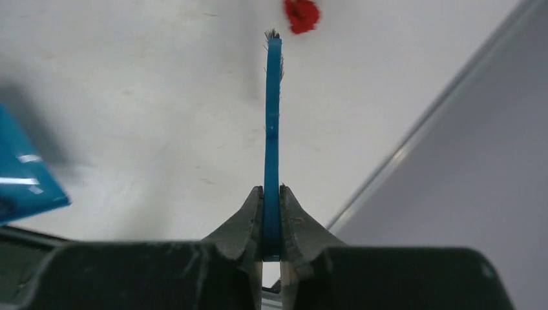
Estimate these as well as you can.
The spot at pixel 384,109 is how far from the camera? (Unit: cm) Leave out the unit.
35.7
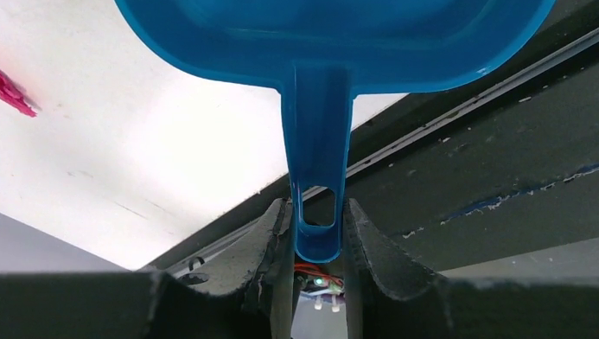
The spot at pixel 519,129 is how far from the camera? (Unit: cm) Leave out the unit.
18.1
